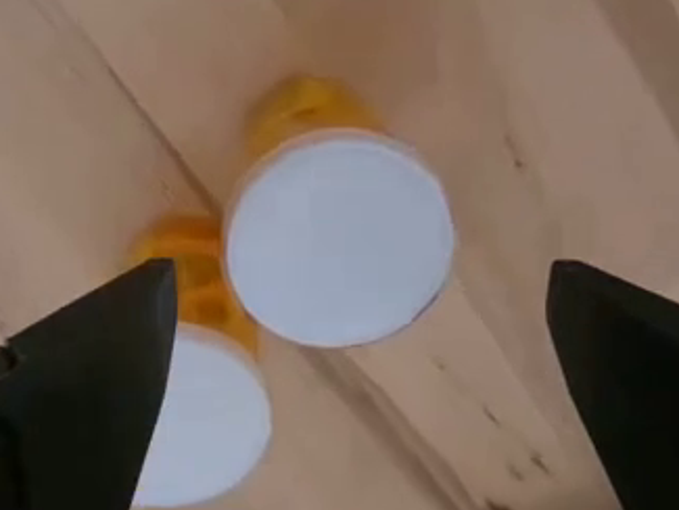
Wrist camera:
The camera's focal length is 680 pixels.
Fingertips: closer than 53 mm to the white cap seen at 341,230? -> Yes.
